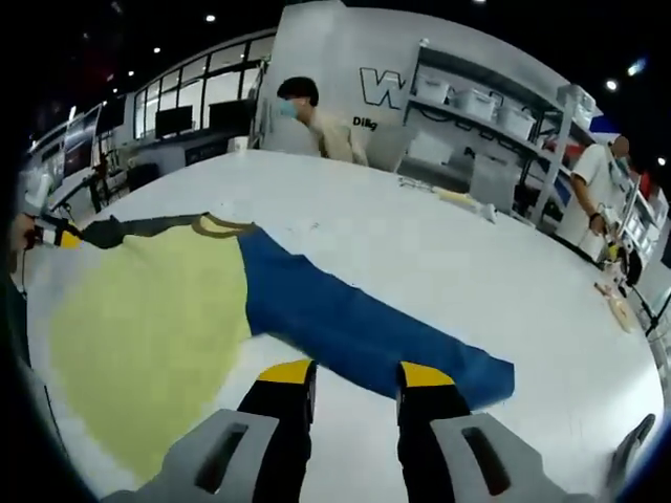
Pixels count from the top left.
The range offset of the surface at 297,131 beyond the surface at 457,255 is 1.78 meters.
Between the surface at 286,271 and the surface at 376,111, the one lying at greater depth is the surface at 376,111.
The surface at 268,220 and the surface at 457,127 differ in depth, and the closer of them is the surface at 268,220.
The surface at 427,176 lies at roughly 1.75 meters from the camera.
